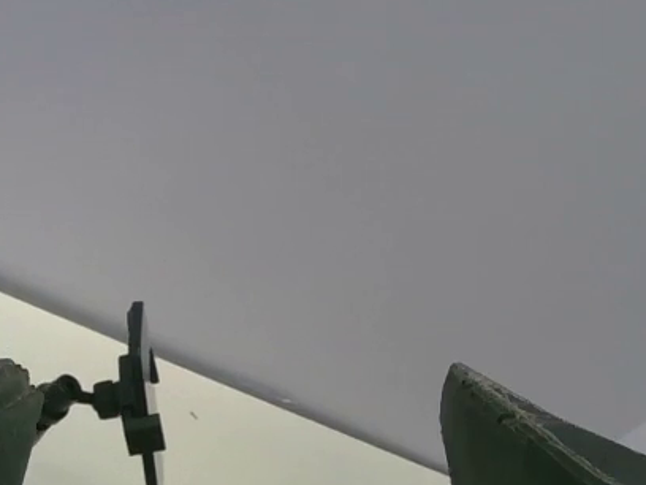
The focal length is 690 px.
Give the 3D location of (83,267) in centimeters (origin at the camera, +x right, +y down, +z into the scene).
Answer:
(-28.3, 2.9, 78.6)

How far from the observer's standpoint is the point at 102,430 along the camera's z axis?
72.0cm

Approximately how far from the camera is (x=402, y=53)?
2.212 feet

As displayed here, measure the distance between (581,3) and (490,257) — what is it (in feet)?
0.946

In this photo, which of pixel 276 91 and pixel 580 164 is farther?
pixel 580 164

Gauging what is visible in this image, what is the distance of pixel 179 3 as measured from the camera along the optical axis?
2.062ft

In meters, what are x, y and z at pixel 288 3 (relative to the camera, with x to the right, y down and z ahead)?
(-0.033, -0.214, 0.638)

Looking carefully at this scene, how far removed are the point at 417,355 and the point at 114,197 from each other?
0.439m

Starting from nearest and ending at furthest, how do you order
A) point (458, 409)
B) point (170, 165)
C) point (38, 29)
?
point (458, 409) → point (38, 29) → point (170, 165)

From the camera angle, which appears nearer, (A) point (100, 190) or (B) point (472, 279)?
(A) point (100, 190)

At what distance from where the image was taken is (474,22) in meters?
0.664

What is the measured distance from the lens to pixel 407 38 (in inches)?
26.30

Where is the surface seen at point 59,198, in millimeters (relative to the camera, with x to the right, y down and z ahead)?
(-288, -48, 731)

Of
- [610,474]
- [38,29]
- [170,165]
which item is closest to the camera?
[610,474]

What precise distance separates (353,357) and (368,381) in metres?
0.050

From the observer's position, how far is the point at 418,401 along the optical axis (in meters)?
0.967

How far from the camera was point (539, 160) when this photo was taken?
2.481ft

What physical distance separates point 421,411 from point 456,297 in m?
0.212

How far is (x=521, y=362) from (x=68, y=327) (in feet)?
1.935

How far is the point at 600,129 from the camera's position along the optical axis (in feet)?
2.430

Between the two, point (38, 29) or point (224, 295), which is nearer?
point (38, 29)

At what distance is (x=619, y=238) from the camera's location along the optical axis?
82.7 centimetres

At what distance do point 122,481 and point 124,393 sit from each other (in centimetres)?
33.7
